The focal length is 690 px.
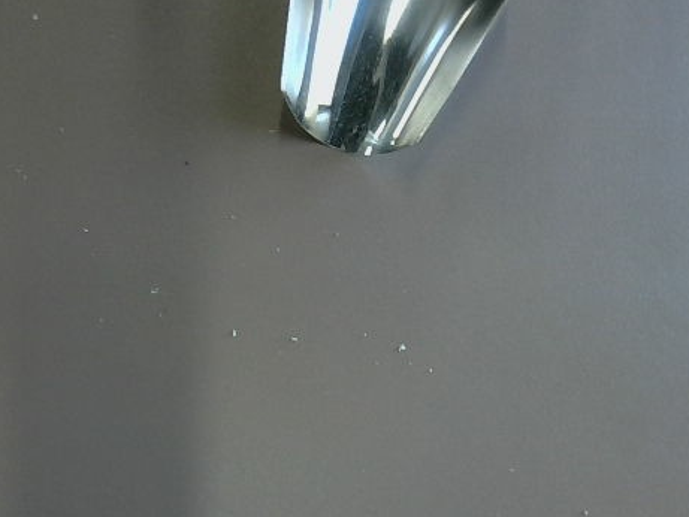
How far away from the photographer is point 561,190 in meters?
0.35

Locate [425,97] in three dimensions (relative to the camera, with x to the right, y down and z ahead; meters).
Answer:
(0.038, -0.077, 0.334)

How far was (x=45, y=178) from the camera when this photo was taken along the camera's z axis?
0.33m

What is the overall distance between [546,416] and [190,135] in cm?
22.6

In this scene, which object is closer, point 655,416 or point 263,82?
point 263,82

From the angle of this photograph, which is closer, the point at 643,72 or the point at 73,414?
the point at 73,414

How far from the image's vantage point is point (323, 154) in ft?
1.11

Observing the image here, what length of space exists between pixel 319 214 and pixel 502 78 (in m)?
0.11

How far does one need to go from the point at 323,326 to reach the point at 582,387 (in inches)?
5.29

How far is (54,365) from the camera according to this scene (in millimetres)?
329

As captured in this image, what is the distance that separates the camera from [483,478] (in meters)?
0.35

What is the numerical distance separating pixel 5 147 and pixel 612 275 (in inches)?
12.02

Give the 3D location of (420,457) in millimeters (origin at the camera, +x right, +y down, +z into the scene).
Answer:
(38, 100, 347)

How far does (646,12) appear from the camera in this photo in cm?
35.3

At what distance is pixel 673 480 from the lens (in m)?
0.36

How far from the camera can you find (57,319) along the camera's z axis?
1.078 feet

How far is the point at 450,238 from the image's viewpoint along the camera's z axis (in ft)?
1.14

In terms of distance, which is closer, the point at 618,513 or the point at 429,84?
the point at 429,84

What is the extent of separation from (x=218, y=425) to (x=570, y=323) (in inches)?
7.19

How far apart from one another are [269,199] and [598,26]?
0.18 meters

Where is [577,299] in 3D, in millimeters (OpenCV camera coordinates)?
(117, 21, 353)
